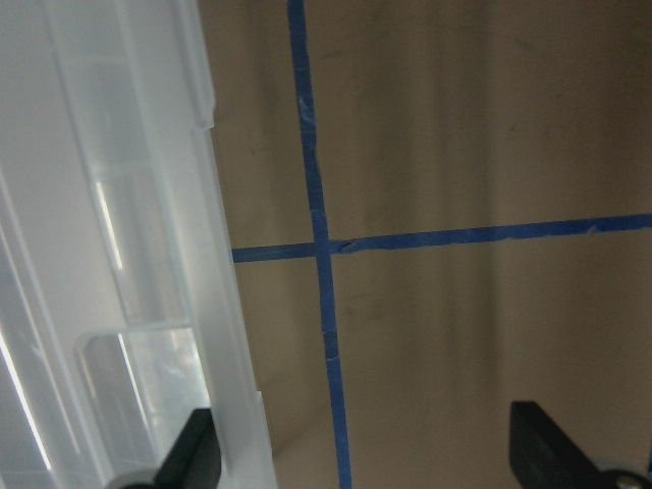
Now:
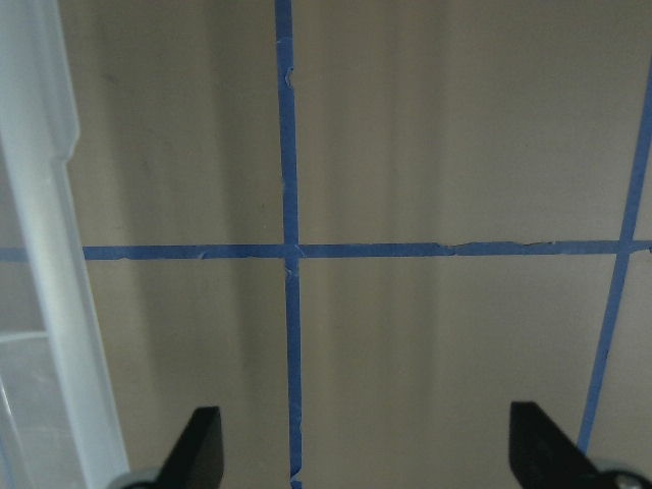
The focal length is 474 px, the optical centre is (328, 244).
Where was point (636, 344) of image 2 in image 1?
out of view
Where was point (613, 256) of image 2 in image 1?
out of view
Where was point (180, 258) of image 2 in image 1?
[568, 234]
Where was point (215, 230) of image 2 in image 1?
[610, 201]
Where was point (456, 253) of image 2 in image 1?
out of view
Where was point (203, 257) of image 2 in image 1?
[592, 231]
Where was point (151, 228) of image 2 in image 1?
[541, 204]
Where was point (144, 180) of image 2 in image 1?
[542, 152]
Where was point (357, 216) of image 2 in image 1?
out of view
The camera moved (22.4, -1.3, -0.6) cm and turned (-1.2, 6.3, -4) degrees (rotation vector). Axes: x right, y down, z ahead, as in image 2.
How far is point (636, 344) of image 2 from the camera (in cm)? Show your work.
Match in image 1: out of view, so can't triangulate
Depth by eye ~ 36.7 cm
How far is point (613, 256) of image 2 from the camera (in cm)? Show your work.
Match in image 1: out of view, so can't triangulate
Depth by eye ~ 34.1 cm
